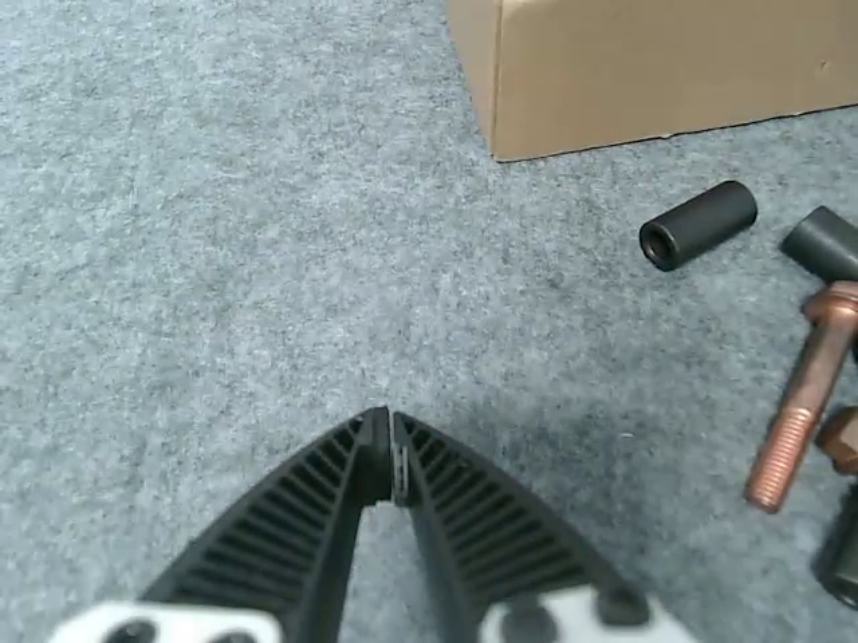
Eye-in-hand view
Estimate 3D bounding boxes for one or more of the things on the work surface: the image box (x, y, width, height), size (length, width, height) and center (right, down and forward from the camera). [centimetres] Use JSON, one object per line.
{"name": "black cylindrical tube", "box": [639, 181, 118, 90], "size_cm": [3.5, 1.7, 1.7], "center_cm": [9.0, -3.0, 20.3]}

